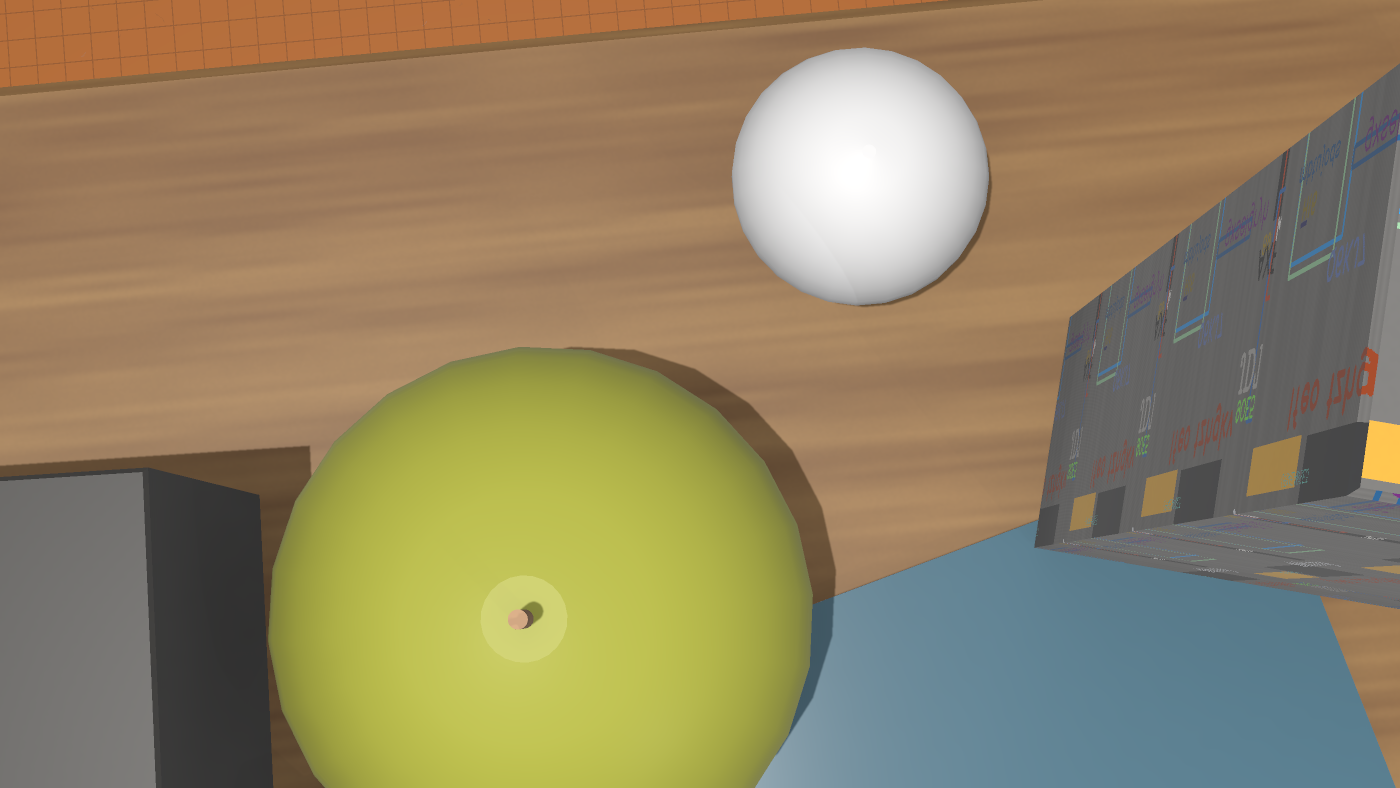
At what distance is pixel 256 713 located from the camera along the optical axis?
353 mm

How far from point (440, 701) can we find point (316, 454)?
3.37 inches

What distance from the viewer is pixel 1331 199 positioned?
0.694 feet

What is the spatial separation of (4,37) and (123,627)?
112.6cm

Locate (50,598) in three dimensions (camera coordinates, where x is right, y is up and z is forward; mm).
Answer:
(-83, -26, 291)

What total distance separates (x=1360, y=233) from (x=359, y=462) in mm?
153

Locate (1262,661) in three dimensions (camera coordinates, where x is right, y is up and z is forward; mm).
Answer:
(90, -43, 366)

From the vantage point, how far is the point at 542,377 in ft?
1.028

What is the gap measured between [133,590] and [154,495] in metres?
0.013

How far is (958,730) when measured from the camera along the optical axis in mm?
365

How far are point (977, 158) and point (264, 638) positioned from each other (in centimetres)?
13.5

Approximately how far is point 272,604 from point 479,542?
1.61 inches

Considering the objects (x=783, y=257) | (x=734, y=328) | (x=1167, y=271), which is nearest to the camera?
(x=1167, y=271)

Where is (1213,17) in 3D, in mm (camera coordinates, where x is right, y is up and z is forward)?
(85, 62, 377)

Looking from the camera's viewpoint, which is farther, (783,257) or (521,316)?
(521,316)

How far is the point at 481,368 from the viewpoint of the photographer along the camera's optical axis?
318 mm

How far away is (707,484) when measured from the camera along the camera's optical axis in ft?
1.009

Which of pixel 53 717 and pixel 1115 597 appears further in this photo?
pixel 1115 597

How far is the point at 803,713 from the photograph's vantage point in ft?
1.197

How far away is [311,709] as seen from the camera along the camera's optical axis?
0.307 m

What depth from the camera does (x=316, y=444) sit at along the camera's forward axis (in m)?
0.371

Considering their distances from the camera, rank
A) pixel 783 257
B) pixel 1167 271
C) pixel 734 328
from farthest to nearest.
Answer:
pixel 734 328
pixel 783 257
pixel 1167 271
